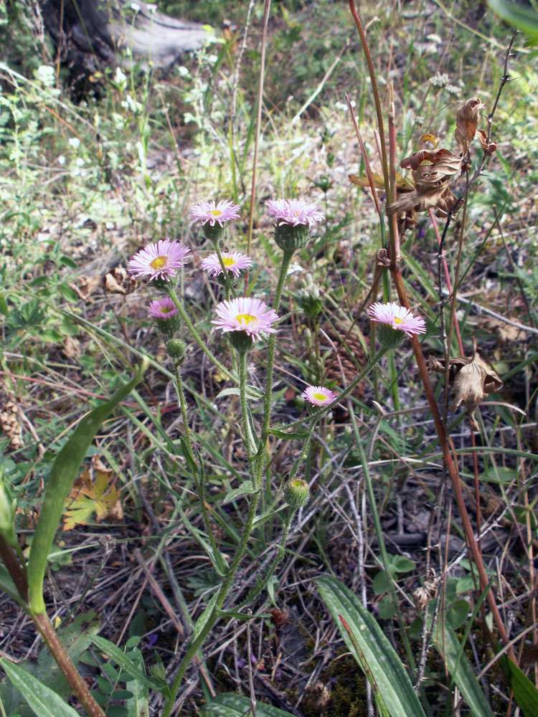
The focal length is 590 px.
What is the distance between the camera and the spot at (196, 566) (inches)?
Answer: 10.2 inches.
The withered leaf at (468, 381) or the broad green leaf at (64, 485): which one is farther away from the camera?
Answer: The withered leaf.
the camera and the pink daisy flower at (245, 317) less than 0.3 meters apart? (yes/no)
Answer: Yes.
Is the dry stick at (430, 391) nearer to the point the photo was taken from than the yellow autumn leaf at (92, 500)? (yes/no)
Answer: Yes.
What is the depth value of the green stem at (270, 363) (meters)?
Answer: 0.181 meters.
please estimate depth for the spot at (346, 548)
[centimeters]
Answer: 25.0 centimeters.
